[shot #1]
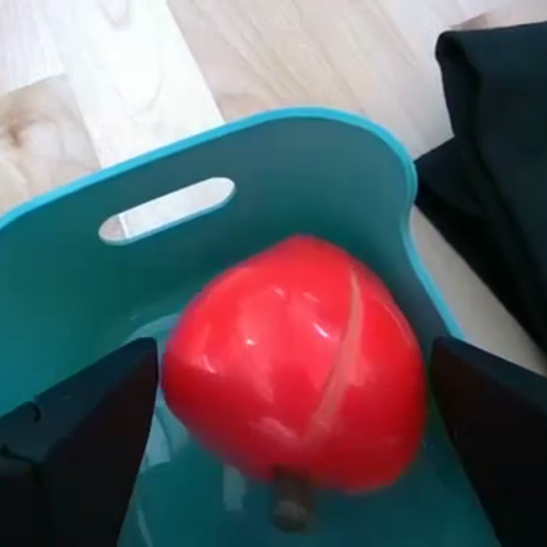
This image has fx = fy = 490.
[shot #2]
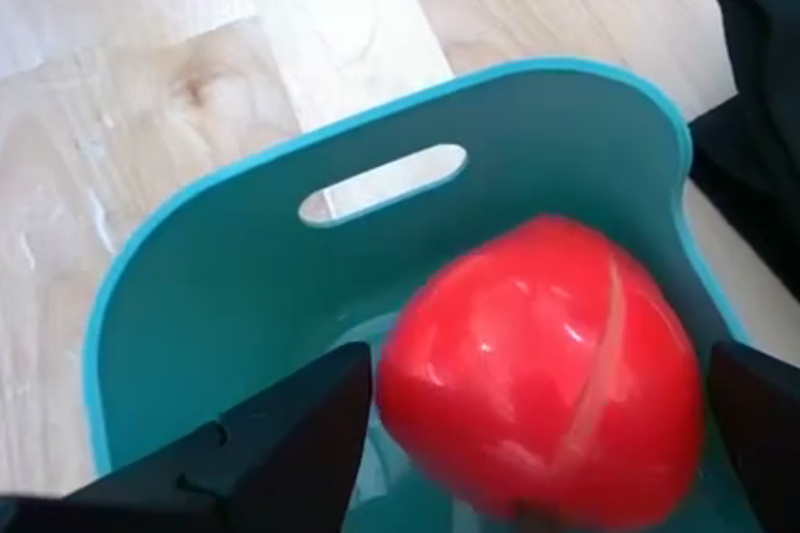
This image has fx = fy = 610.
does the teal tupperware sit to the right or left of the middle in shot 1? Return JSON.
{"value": "left"}
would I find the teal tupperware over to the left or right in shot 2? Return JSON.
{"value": "left"}
